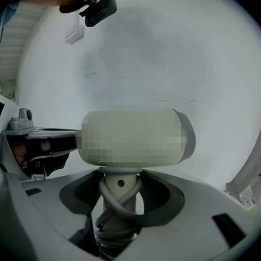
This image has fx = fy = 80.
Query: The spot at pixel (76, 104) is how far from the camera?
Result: 31.3cm.
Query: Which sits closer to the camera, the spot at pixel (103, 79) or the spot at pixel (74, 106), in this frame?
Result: The spot at pixel (103, 79).
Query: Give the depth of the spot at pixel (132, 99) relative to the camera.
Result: 24.7cm.
